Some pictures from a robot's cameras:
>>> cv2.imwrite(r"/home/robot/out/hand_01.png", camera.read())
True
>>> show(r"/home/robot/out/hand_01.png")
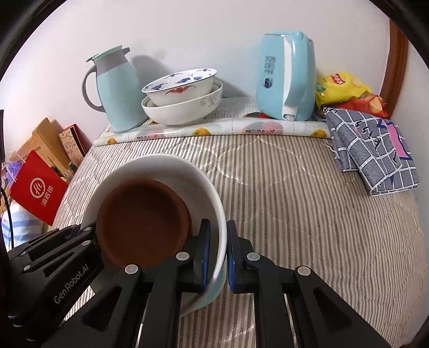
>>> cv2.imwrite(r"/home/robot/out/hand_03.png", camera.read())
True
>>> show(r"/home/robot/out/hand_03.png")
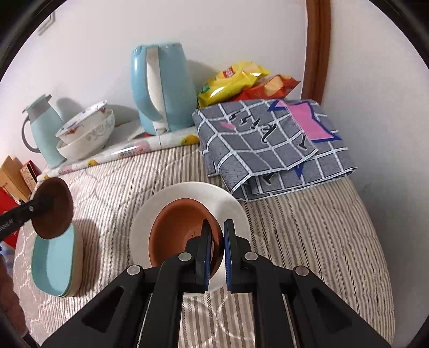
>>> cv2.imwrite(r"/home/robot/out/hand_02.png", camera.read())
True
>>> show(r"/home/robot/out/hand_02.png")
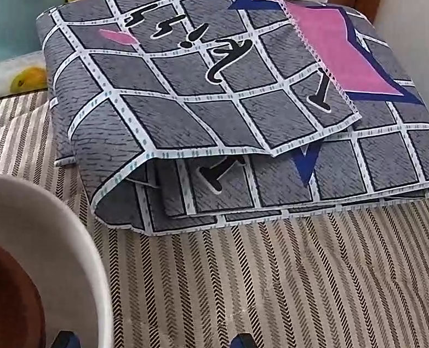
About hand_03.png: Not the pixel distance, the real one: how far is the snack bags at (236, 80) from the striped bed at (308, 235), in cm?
~33.6cm
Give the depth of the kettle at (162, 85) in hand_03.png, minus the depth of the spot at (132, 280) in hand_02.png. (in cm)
11.6cm
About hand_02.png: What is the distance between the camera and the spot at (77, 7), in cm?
~20.1cm
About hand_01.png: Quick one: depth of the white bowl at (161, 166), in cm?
~12.6cm
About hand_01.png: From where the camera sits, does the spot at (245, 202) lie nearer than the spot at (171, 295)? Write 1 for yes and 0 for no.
0
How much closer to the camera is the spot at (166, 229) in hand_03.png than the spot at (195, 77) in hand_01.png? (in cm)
25.5cm
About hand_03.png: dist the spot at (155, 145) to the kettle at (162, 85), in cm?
~12.1cm
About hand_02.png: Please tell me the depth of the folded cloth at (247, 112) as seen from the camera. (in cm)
~19.6cm
